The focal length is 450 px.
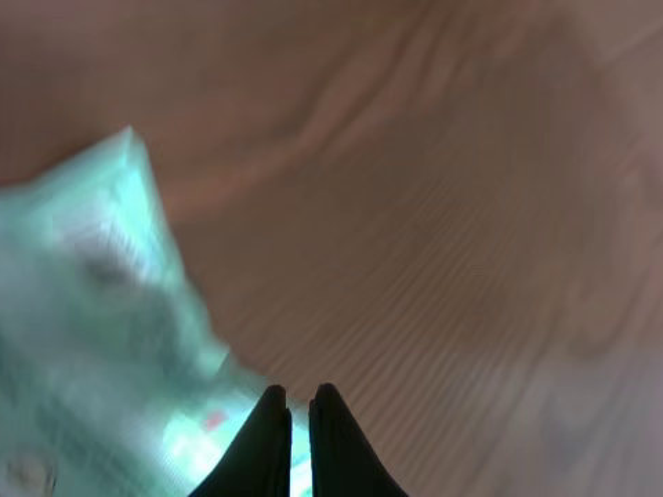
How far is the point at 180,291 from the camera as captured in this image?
14.5 centimetres

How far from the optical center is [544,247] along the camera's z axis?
31.9 cm

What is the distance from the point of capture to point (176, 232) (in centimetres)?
15.5

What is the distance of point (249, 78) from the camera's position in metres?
0.202

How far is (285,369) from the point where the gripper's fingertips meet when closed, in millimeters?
70

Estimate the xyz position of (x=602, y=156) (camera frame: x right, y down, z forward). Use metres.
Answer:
(0.268, -0.091, 0.462)

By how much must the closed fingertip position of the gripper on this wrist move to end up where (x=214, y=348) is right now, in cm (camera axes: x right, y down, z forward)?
(-3.1, 0.0, 5.3)

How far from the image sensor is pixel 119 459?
0.117 metres

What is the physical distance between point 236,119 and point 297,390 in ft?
0.373

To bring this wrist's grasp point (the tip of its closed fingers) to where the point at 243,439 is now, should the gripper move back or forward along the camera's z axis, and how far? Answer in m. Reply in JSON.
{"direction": "back", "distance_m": 0.027}

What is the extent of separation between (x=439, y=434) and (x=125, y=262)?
0.151 m

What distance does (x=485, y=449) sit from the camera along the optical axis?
215 mm

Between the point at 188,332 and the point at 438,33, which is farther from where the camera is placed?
the point at 438,33

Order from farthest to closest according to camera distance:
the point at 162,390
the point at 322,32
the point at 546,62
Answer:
the point at 546,62
the point at 322,32
the point at 162,390

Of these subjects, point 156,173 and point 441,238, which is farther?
point 441,238

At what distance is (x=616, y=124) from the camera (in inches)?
20.91

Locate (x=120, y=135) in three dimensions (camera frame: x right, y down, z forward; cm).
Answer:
(-7.5, -4.0, 15.4)

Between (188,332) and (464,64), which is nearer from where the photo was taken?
(188,332)

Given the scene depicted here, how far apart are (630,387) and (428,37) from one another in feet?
0.931

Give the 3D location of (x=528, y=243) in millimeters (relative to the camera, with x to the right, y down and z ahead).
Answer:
(130, -3, 307)

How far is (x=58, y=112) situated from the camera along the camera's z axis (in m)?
0.143

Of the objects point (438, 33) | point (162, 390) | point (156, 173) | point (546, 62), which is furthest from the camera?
point (546, 62)

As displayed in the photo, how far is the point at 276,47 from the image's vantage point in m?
0.221

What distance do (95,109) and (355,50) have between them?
0.160 meters

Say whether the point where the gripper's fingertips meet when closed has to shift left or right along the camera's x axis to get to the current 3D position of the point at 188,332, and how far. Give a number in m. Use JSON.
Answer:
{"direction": "left", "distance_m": 0.037}

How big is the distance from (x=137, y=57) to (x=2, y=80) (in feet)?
0.163

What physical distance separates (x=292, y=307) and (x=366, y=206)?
0.234 ft
